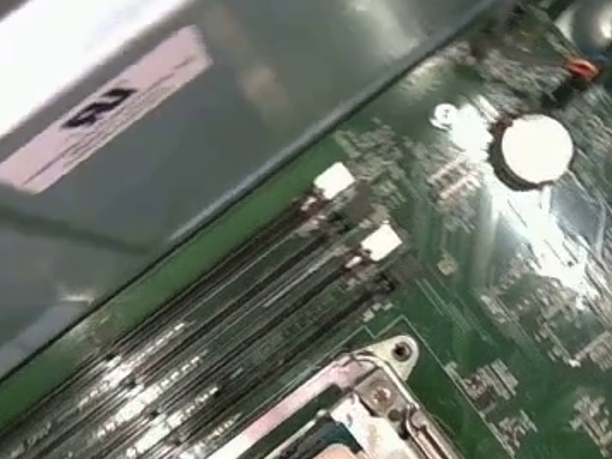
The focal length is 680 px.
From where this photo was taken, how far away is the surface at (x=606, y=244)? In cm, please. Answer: Depth: 19.9 centimetres.
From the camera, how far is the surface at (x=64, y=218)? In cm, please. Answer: The depth is 11.2 centimetres.
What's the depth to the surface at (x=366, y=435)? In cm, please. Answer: Its depth is about 18.6 centimetres.
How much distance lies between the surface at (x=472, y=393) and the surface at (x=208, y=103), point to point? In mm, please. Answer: Best guess: 125 millimetres.
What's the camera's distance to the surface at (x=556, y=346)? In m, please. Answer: I'd say 0.197 metres.
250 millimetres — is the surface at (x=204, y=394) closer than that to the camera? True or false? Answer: true
